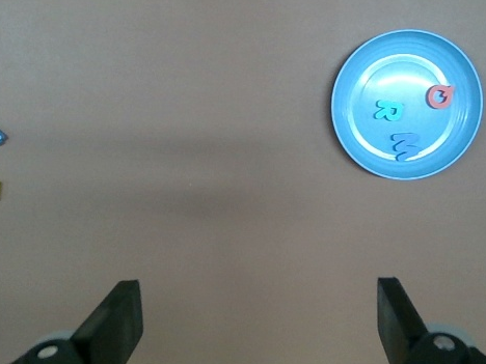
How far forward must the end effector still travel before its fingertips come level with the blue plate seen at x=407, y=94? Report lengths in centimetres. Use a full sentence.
The gripper's remaining advance to be level with the blue plate seen at x=407, y=94 is 38.8 cm.

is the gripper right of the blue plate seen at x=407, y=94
No

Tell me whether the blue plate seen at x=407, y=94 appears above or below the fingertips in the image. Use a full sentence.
The blue plate seen at x=407, y=94 appears above the fingertips in the image.

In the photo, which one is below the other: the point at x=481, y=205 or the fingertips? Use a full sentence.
The fingertips appear below the point at x=481, y=205 in the photo.

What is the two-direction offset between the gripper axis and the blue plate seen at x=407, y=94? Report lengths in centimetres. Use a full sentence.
Aligning the claw with the blue plate seen at x=407, y=94 in the gripper's own frame takes 17.8 cm to the right and 7.4 cm up.

